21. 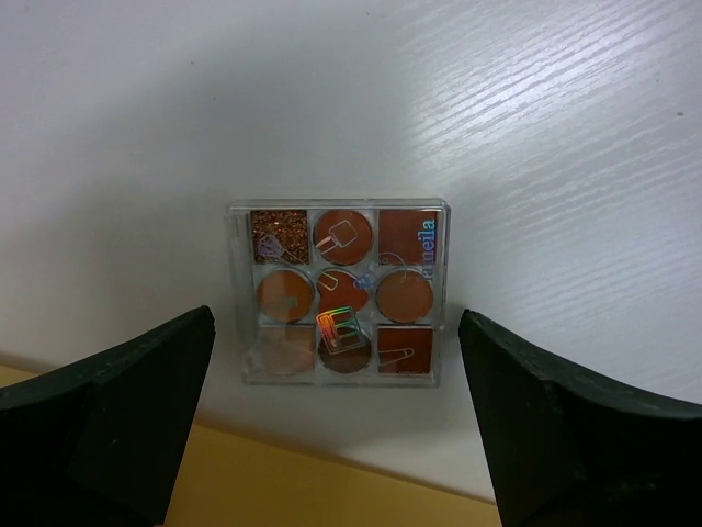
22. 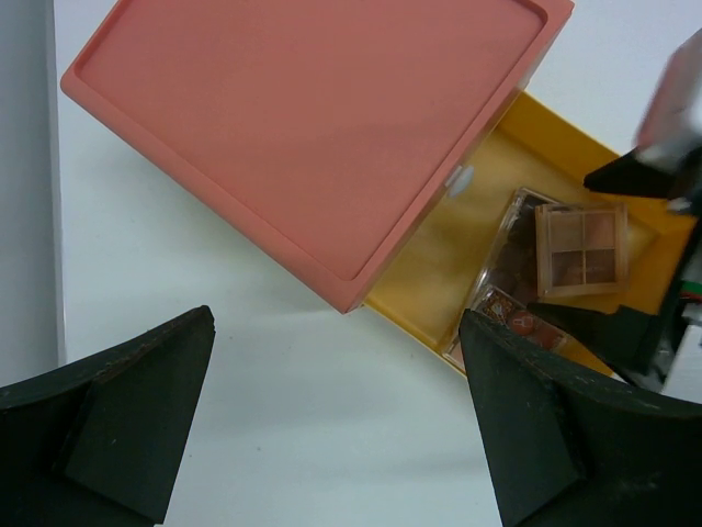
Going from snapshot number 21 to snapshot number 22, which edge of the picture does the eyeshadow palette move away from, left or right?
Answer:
left
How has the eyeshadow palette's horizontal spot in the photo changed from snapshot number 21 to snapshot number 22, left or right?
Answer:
right
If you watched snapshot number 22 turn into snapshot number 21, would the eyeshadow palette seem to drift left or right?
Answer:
left
